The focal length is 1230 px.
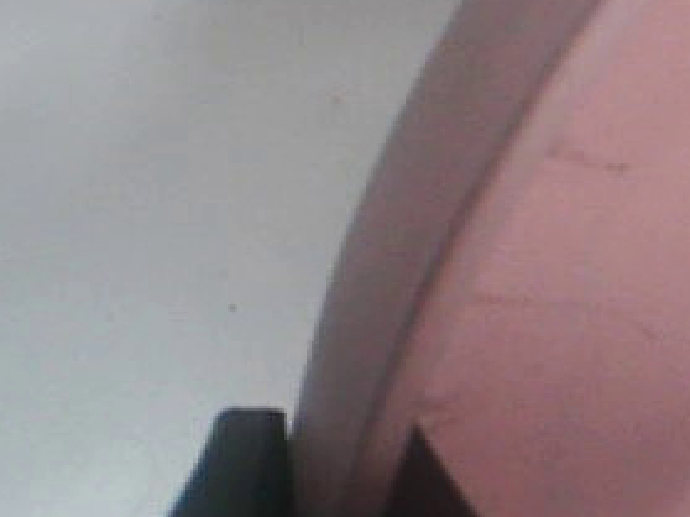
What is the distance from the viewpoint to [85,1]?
19.1 cm

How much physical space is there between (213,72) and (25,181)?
36mm

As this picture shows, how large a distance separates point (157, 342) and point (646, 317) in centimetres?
12.7

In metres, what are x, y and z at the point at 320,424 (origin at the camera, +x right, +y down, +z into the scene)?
(-0.002, 0.013, 0.101)

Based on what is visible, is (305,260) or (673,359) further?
(305,260)

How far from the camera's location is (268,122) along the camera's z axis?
21.7cm

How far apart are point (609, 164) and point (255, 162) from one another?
0.393ft

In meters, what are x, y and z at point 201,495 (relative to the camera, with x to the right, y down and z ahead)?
(-0.011, 0.018, 0.097)

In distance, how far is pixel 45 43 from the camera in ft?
0.63

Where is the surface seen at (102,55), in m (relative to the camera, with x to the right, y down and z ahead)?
(-0.039, -0.033, 0.197)

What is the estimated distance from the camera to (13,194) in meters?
0.20

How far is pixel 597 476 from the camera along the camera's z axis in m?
0.12

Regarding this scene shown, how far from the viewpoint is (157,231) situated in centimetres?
21.7

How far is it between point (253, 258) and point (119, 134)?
0.04m

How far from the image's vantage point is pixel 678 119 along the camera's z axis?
0.11 m

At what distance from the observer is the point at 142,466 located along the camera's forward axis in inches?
9.45

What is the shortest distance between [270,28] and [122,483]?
0.09m

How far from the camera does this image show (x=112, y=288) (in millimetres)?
218
